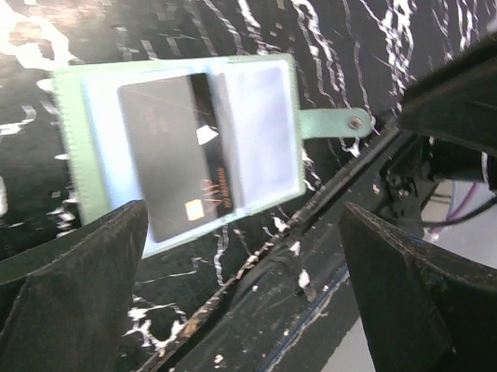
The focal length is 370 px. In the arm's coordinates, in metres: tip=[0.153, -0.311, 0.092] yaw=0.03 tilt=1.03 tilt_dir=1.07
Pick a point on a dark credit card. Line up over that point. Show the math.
Dark credit card: pixel (172, 157)
Going straight down, the gripper lands at: (166, 196)
Gap right in the image ≈ 0.004 m
Gap up in the image ≈ 0.021 m
Image right, in the arm's axes = (cos(yaw), sin(yaw)) = (cos(0.03), sin(0.03)) = (1.000, 0.030)
Image up, in the arm's axes = (-sin(yaw), cos(yaw)) = (-0.030, 1.000)
Move = gap right × image right + gap up × image up = 0.004 × (1.000, 0.030) + 0.021 × (-0.030, 1.000) = (0.003, 0.021) m
New position = tip + move = (0.153, -0.311) + (0.003, 0.021) = (0.156, -0.290) m
Length of the move = √(0.003² + 0.021²) = 0.021 m
Lined up before the move (within 0.02 m)? 0.021 ≥ 0.02, so no
